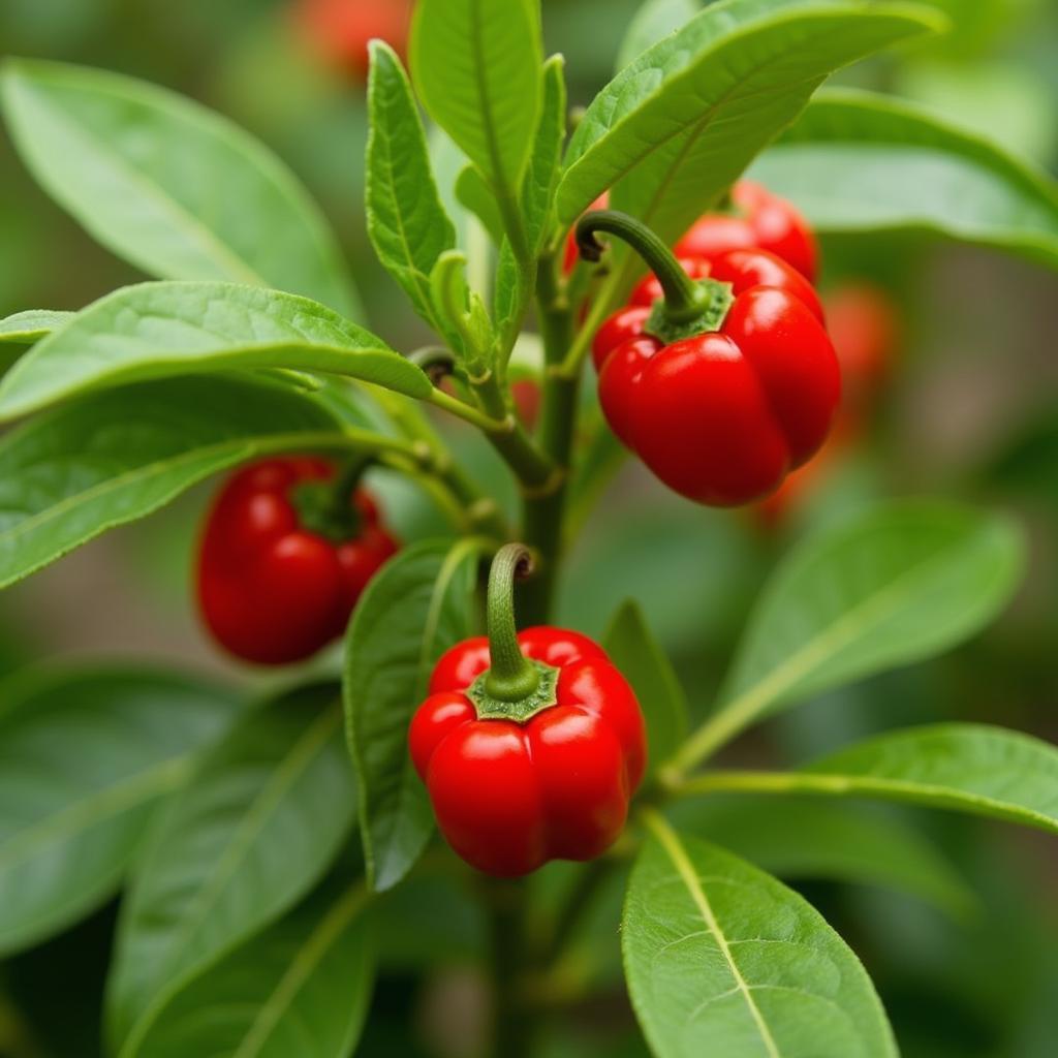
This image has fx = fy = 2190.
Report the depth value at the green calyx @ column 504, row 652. 26.1 cm
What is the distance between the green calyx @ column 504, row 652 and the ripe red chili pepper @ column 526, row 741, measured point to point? 1.1 cm
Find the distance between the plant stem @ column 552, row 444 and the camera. 28.7 cm
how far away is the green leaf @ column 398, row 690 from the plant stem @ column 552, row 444 3.8 cm
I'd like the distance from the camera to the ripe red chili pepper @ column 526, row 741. 26.0 cm
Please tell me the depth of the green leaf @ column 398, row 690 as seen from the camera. 27.7 cm
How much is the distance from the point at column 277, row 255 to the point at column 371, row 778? 10.4 cm
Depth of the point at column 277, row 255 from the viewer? 34.2 cm
